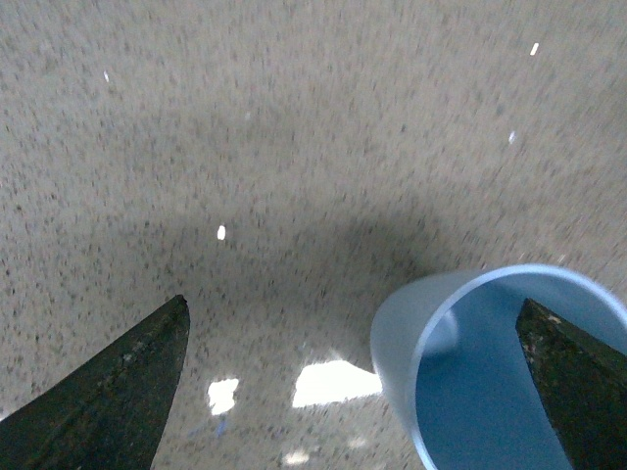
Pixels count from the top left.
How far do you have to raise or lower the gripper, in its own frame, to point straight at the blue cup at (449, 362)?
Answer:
Go 0.093 m down.
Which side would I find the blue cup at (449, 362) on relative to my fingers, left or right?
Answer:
My answer: right.
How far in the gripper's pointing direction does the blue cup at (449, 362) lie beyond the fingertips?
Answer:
Around 0.072 m to go.
